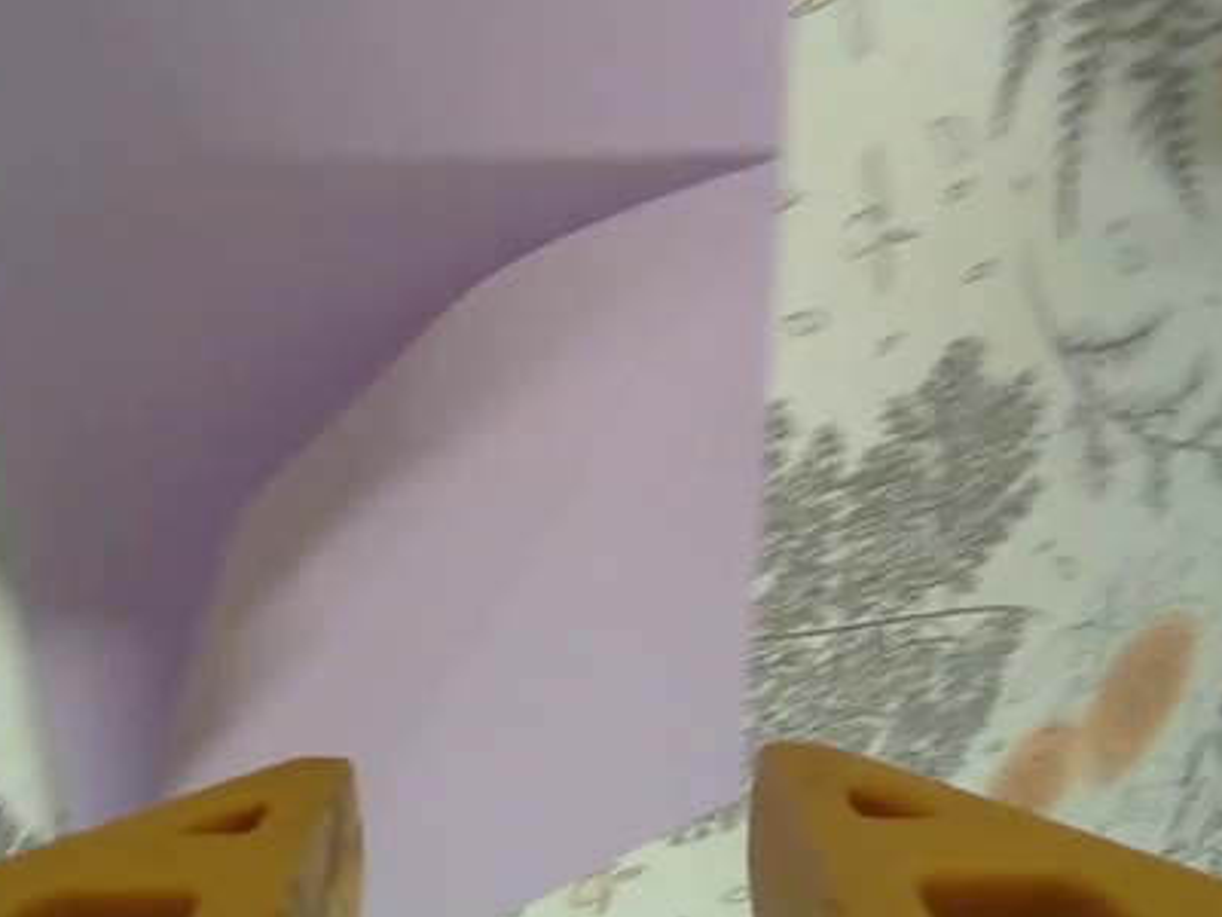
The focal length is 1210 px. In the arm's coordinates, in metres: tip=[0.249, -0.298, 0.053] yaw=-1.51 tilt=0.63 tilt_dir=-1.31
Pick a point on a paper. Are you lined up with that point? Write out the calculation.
Paper: at (362, 239)
Going straight down, the gripper lands at: (306, 580)
Error right in the image: about 0.009 m
Error up in the image: about 0.037 m
Image right, in the arm's axes = (cos(yaw), sin(yaw)) = (cos(-1.51), sin(-1.51)) = (0.061, -0.998)
Image up, in the arm's axes = (-sin(yaw), cos(yaw)) = (0.998, 0.061)
Move = error right * image right + error up * image up = 0.009 * (0.061, -0.998) + 0.037 * (0.998, 0.061) = (0.037, -0.007) m
Target = tip + move = (0.249, -0.298) + (0.037, -0.007) = (0.286, -0.305) m
Length of the move = sqrt(0.037^2 + (-0.007)^2) = 0.038 m
Lined up (within 0.02 m)? 0.038 >= 0.02, so no
